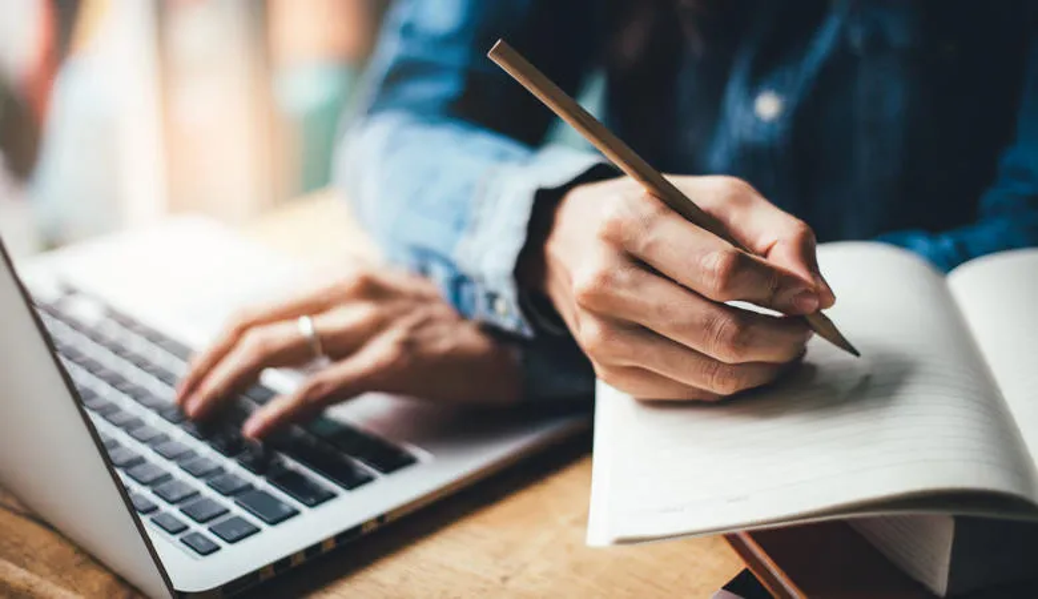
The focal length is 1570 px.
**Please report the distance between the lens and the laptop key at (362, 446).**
0.66m.

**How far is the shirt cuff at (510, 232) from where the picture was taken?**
0.71m.

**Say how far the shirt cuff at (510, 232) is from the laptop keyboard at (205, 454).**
0.17m.

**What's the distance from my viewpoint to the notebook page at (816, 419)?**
0.56m.

